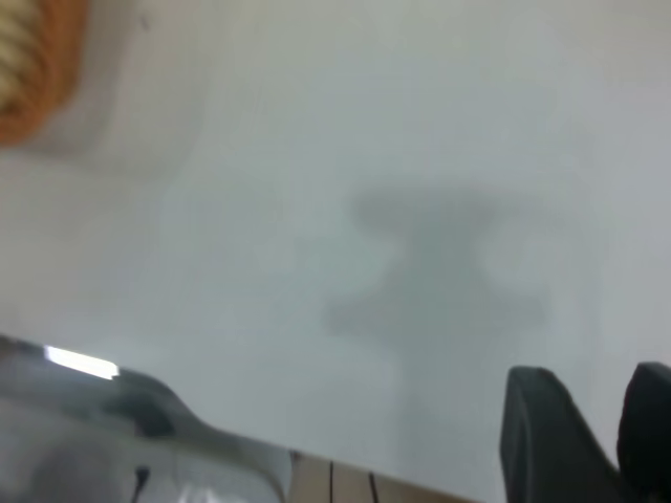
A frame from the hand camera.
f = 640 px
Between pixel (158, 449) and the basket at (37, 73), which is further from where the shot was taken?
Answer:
pixel (158, 449)
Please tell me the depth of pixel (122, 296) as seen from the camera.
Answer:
482 mm
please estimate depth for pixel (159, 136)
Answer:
474 mm
